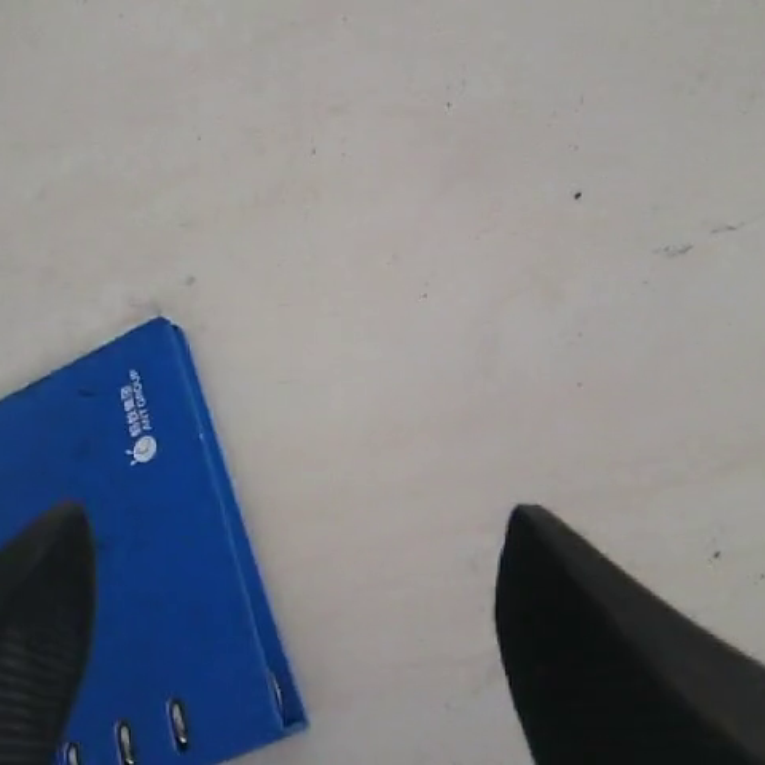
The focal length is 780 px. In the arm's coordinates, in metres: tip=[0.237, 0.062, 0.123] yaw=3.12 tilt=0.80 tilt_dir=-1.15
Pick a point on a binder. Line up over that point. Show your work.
Binder: at (187, 684)
Spot straight below the gripper: (465, 598)
Error right in the picture ≈ -0.082 m
Error up in the picture ≈ -0.026 m
Picture right, in the arm's axes = (cos(yaw), sin(yaw)) = (cos(3.12), sin(3.12)) = (-1.000, 0.022)
Picture up, in the arm's axes = (-sin(yaw), cos(yaw)) = (-0.022, -1.000)
Move = error right * picture right + error up * picture up = -0.082 * (-1.000, 0.022) + (-0.026) * (-0.022, -1.000) = (0.083, 0.024) m
New position = tip + move = (0.237, 0.062) + (0.083, 0.024) = (0.320, 0.086) m
Length of the move = sqrt(0.083^2 + 0.024^2) = 0.086 m
Already lined up (within 0.02 m)? 0.086 >= 0.02, so no
